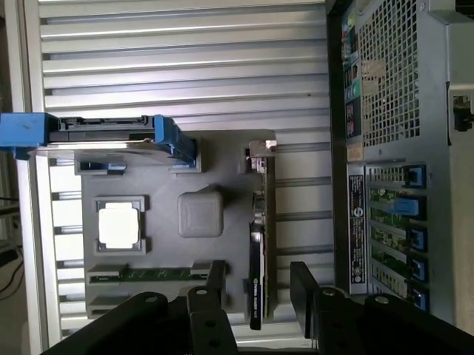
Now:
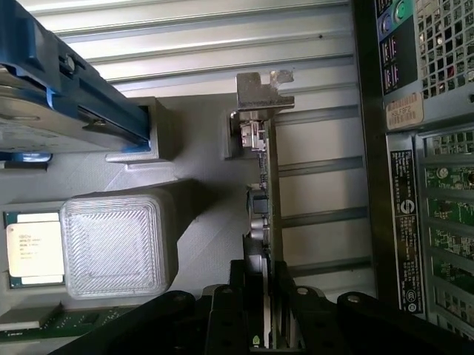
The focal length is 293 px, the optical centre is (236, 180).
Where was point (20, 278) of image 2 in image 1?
[105, 244]
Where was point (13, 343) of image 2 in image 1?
[102, 284]
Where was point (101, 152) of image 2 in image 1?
[160, 165]
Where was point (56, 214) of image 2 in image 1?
[130, 204]
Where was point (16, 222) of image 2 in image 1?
[105, 207]
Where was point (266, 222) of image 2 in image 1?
[263, 213]
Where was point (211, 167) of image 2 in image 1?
[230, 179]
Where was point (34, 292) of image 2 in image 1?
[113, 254]
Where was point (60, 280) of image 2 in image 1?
[130, 247]
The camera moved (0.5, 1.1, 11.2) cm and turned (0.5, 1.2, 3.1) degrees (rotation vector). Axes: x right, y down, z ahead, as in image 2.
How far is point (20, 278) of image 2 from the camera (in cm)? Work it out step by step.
Match in image 1: (105, 244)
Lens distortion: small
Corrected for the turn = (105, 244) rotated by (-0.5, -1.2, -3.1) degrees = (101, 255)
Disparity in x = 101 − 20 = 81 px
Pixels from centre = 101 − 236 = -135 px
Depth = (focal length × move right − pixels from centre × move ahead) / disparity = (293 × 0.5 − (-135) × 11.2) / 81 = (146.5 − (-1512)) / 81 = 1658.5 / 81 = 20.5 cm
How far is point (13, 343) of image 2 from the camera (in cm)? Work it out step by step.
Match in image 1: (102, 284)
Lens distortion: small
Corrected for the turn = (102, 284) rotated by (-0.5, -1.2, -3.1) degrees = (100, 295)
Disparity in x = 100 − 13 = 87 px
Pixels from centre = 100 − 236 = -136 px
Depth = (focal length × move right − pixels from centre × move ahead) / disparity = (293 × 0.5 − (-136) × 11.2) / 87 = (146.5 − (-1523.2)) / 87 = 1669.7 / 87 = 19.2 cm
